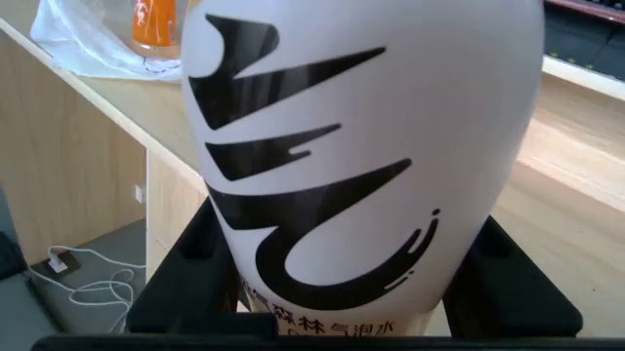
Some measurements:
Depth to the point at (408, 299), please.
Roughly 7.7 cm

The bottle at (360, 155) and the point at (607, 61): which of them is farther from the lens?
The point at (607, 61)

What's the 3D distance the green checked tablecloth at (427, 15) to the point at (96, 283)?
No green checked tablecloth in view

